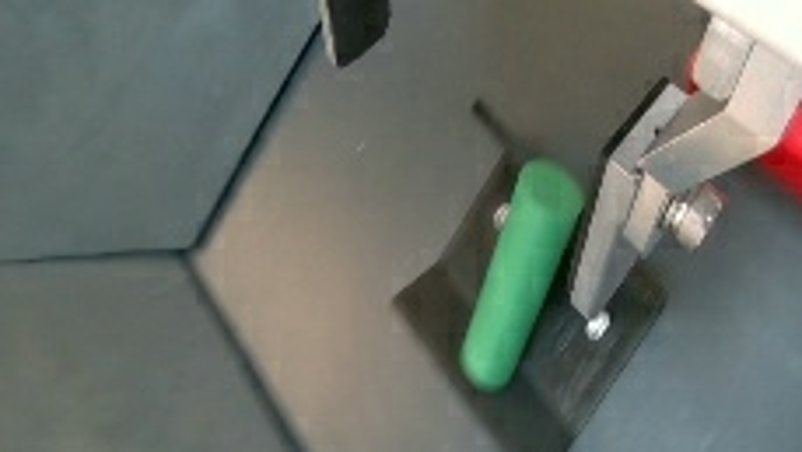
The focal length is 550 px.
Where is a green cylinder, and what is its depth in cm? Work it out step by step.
Position in the image: (548, 204)
Edges: (492, 268), (548, 286)
Apparent span = √((548 - 492)² + (286 - 268)²) = 59 px
True span ≈ 3.0 cm
Distance = focal length · true span / apparent span = 550 · 3.0 / 59 = 28.0 cm
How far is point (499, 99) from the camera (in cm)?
36.2
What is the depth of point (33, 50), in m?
0.39
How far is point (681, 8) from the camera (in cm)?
32.3
